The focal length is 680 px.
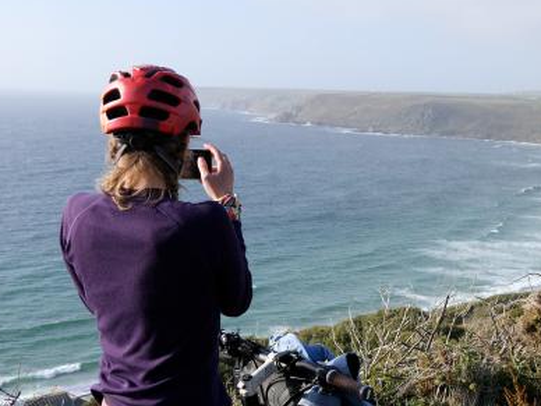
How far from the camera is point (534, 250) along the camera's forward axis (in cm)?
4487

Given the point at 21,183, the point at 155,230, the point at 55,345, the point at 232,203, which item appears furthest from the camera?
the point at 21,183

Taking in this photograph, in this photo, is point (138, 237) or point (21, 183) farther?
point (21, 183)

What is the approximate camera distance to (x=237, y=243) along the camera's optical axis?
2257 millimetres

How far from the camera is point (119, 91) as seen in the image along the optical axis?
2.61m

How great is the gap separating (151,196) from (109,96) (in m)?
0.59

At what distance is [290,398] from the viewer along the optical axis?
8.99 feet

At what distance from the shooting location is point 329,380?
2.60 m

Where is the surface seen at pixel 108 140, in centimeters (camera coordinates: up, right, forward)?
(23, -58, 253)

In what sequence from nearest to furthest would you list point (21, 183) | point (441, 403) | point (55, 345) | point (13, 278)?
point (441, 403) < point (55, 345) < point (13, 278) < point (21, 183)

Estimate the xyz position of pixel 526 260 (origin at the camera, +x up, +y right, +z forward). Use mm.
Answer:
(-3652, 16279, 42021)

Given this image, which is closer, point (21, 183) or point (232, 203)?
point (232, 203)

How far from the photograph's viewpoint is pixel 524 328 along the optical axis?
5121 millimetres

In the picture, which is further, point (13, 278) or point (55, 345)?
point (13, 278)

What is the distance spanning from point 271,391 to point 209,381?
56 centimetres

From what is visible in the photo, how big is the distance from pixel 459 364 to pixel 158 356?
9.87 ft

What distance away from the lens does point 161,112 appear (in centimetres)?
247

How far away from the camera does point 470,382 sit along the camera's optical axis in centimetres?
462

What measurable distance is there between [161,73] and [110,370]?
1.12 m

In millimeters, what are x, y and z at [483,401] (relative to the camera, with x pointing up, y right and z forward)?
(-1377, 1475, 4614)

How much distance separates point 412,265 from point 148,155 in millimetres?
40730

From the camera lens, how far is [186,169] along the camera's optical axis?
263cm

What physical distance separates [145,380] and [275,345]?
891mm
